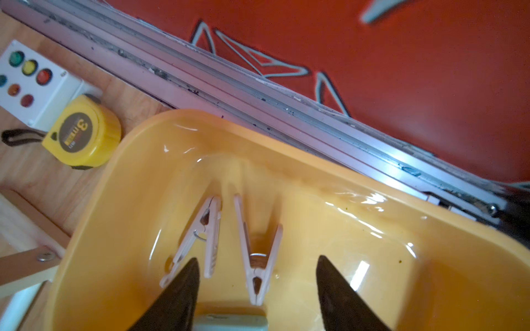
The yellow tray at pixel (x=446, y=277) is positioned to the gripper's right.
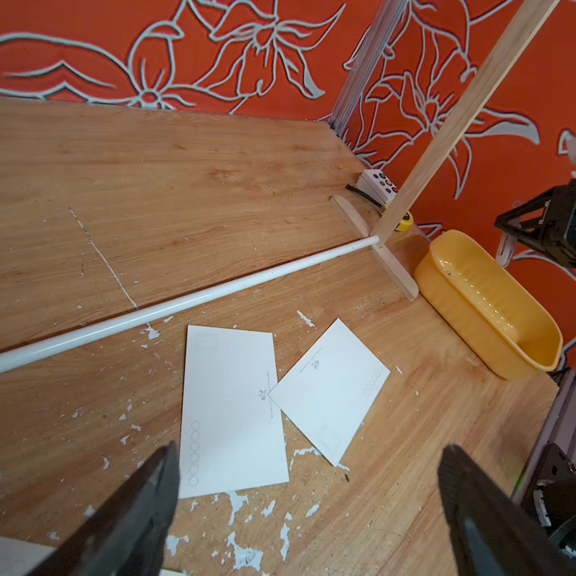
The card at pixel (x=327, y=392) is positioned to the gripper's right.
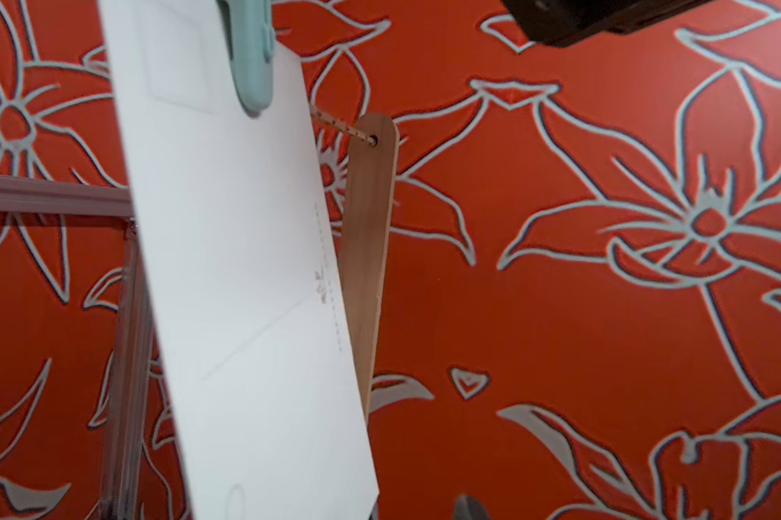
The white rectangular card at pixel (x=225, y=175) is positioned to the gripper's left.
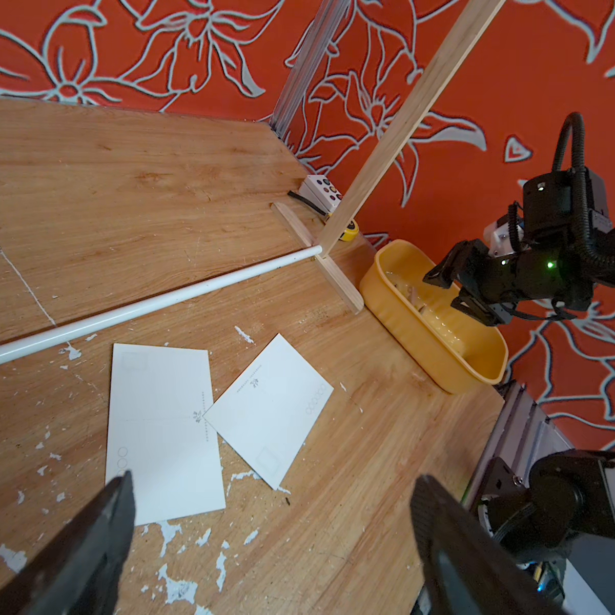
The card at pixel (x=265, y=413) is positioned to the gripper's left.
